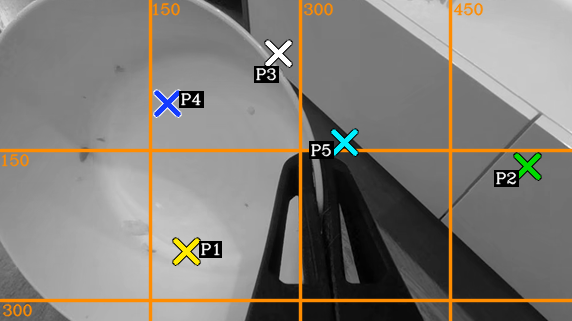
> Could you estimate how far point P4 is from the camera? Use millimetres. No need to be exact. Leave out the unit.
165
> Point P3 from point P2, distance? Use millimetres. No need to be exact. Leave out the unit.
548
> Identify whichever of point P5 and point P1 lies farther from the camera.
point P5
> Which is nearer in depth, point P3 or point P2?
point P2
